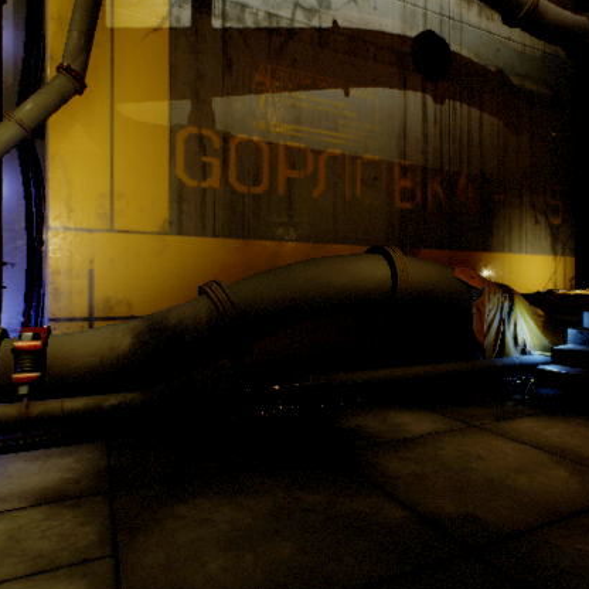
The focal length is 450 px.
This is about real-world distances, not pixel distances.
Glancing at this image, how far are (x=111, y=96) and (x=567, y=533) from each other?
6168 mm

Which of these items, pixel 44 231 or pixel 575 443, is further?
pixel 44 231

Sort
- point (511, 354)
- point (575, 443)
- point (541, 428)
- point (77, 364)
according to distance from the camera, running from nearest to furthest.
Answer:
1. point (575, 443)
2. point (541, 428)
3. point (77, 364)
4. point (511, 354)

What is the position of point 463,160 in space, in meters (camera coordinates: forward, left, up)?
(7.82, -3.04, 2.39)

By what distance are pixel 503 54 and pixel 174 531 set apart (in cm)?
934

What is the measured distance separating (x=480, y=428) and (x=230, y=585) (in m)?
2.83

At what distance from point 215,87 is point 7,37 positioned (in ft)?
7.91

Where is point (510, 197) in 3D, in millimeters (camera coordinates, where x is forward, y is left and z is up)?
(8279, -4135, 1846)

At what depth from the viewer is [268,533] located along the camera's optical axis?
235 cm

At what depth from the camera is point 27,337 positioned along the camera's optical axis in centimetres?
412

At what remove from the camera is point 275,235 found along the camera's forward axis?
21.3 ft

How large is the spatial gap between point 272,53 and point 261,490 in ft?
19.3

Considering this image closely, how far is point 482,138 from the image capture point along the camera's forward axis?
800 centimetres

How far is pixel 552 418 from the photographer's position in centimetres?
422

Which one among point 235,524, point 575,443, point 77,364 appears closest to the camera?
point 235,524

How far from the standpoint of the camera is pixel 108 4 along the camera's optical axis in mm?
5670

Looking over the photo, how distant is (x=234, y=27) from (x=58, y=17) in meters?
2.10

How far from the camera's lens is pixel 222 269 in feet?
20.4

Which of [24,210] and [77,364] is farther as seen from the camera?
[24,210]

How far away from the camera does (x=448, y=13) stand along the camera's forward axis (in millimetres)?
7677

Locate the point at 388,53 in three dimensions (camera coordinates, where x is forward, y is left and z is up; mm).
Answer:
(7209, -1554, 3913)

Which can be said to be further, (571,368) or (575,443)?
(571,368)

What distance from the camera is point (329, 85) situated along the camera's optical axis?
268 inches
